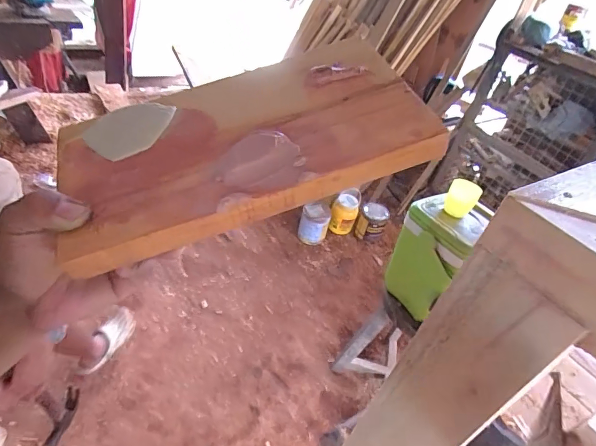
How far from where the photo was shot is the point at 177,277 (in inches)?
77.50

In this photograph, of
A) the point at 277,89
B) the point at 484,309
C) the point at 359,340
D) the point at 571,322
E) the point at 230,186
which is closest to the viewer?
the point at 571,322

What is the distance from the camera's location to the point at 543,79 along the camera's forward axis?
2.412m

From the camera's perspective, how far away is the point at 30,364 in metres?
0.766

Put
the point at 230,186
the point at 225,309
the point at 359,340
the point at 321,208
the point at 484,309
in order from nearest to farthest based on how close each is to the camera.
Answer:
the point at 484,309, the point at 230,186, the point at 359,340, the point at 225,309, the point at 321,208

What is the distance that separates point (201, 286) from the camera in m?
1.945

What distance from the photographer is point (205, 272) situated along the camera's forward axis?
6.577 feet

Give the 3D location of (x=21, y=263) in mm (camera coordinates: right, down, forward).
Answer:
(-194, 29, 277)

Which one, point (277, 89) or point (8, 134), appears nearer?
point (277, 89)

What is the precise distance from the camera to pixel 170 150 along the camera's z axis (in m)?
0.302

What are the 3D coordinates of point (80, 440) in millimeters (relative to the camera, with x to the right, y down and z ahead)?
(-758, 759, 1377)

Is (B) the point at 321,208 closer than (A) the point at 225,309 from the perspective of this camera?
No

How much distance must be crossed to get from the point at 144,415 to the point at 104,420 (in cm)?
13.9

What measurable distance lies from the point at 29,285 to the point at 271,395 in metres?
1.417

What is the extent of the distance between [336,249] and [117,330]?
4.087ft

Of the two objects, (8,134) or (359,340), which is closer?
(359,340)

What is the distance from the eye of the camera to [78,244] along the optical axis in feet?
0.828

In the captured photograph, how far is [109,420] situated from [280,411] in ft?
2.033

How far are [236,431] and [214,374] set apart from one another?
10.20 inches

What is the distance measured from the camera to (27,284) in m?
0.283

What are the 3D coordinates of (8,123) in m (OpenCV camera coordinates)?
(-1.696, -0.583, 2.315)

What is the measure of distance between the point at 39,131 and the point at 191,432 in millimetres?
2039

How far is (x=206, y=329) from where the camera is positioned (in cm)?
177.7
